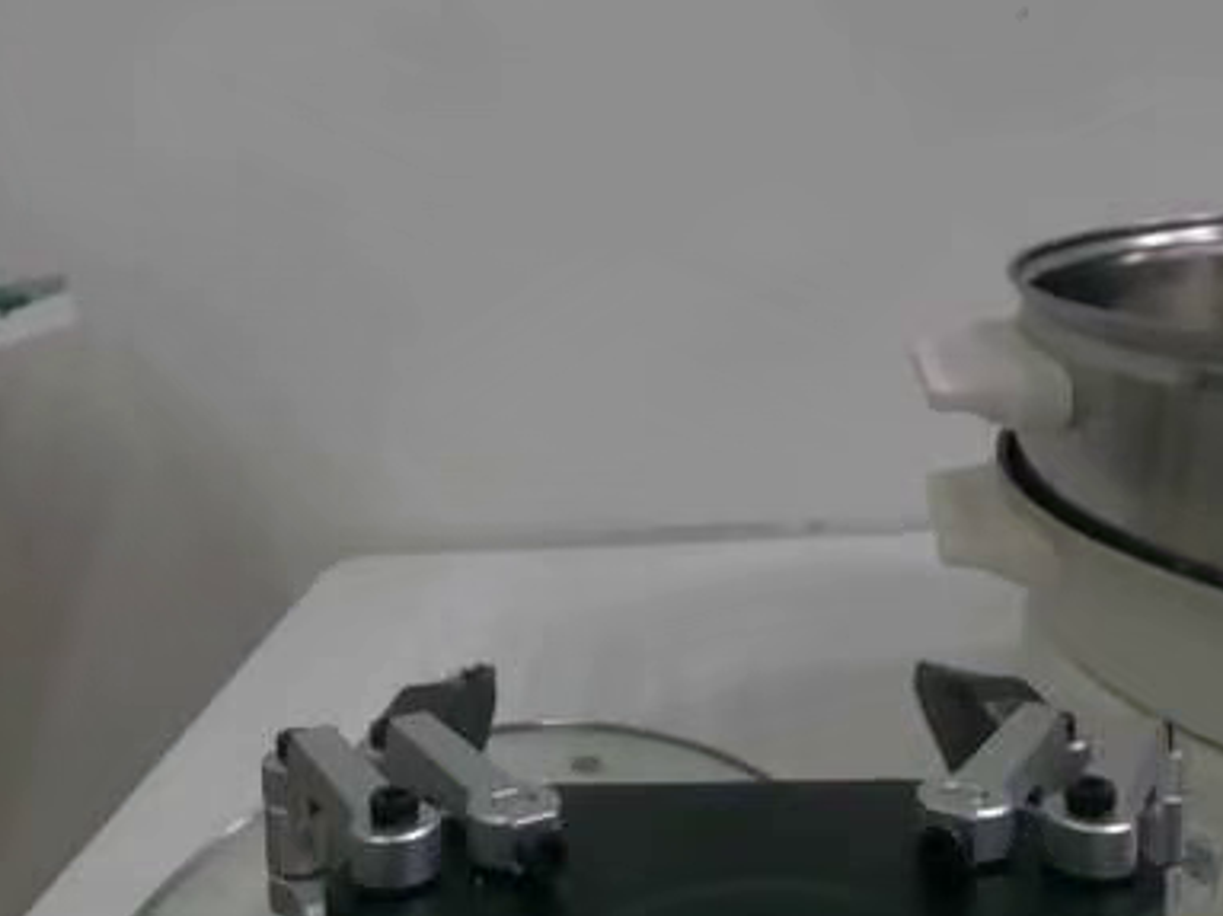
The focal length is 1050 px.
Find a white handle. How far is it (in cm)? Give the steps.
Pixel: (988, 378)
Edge pixels: (918, 375), (1068, 375)
Size in pixels = 1068 - 918 = 150 px
Real size ≈ 4.9 cm
Depth = focal length · real size / size in pixels = 1050 · 4.9 / 150 = 34.3 cm
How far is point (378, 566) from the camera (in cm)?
72.2
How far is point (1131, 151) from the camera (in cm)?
62.9
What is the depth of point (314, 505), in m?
0.75
